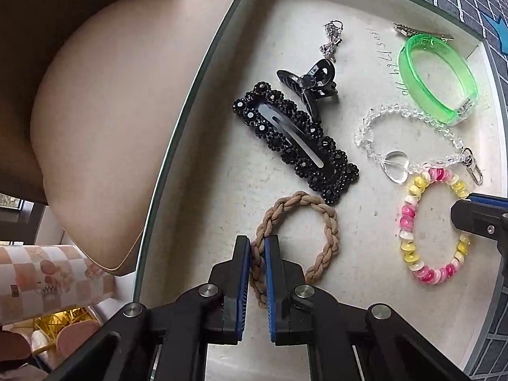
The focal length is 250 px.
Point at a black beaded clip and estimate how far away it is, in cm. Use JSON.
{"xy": [290, 133], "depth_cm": 13.4}
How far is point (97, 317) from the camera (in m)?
0.650
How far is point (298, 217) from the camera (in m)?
0.132
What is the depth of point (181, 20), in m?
0.316
